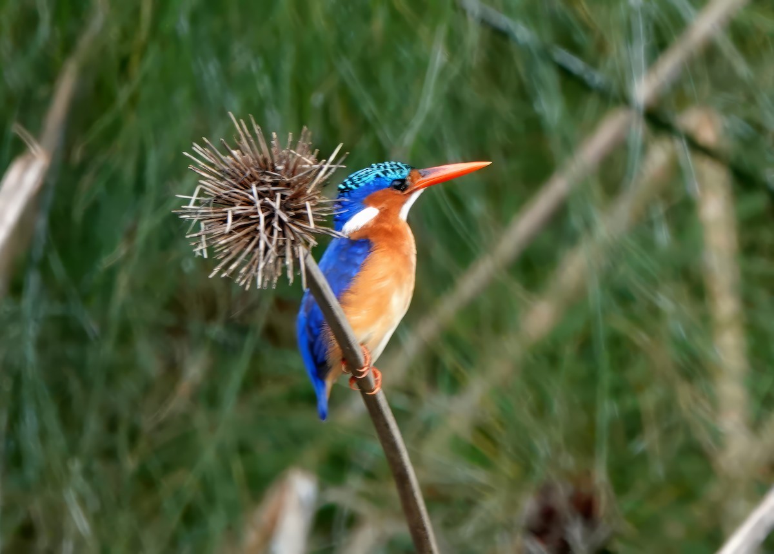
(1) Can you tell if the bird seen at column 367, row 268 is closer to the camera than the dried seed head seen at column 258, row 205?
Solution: No
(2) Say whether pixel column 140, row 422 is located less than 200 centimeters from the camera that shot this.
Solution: Yes
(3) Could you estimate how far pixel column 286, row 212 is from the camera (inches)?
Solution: ~15.4 inches
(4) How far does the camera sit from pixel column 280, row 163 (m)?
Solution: ~0.394 meters
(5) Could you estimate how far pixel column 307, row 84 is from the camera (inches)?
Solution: ~22.7 inches
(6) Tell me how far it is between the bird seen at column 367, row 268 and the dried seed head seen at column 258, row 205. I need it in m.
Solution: ~0.174 meters
